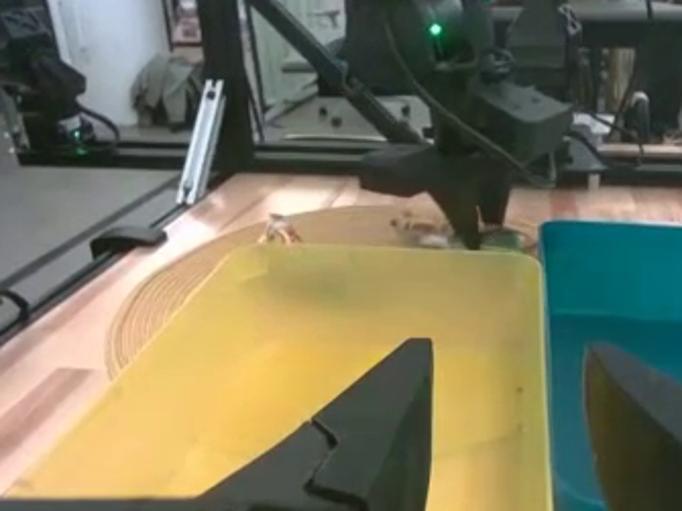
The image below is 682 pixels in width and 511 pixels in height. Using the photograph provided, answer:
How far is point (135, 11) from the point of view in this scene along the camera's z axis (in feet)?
13.576

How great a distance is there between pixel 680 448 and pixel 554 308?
39.9cm

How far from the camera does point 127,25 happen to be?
411.5 cm

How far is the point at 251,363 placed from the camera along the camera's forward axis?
0.434m

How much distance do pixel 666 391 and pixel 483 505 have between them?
9.90 inches

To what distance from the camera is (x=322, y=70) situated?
0.755m

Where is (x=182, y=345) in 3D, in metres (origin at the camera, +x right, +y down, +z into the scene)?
(-0.082, 0.048, 0.370)

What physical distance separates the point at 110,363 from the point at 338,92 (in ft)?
1.402

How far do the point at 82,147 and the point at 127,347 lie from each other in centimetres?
49.2

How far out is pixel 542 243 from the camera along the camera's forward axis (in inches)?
16.57

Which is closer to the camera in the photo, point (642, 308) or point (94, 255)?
point (642, 308)

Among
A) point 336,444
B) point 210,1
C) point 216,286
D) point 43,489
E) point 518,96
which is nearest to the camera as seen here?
point 336,444

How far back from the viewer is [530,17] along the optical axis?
25.15 inches

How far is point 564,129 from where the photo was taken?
453mm

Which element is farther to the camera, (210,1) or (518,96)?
(210,1)

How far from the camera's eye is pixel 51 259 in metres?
0.611

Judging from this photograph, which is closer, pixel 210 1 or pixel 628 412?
pixel 628 412

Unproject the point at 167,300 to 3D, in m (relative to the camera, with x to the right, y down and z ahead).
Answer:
(-0.127, 0.034, 0.523)

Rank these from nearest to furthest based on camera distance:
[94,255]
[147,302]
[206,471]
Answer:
[206,471] → [147,302] → [94,255]

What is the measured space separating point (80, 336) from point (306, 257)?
0.574ft

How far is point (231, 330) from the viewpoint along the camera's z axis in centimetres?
42.2

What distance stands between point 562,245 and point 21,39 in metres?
0.675

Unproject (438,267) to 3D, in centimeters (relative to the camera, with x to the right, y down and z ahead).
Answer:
(6.1, 0.8, 40.3)
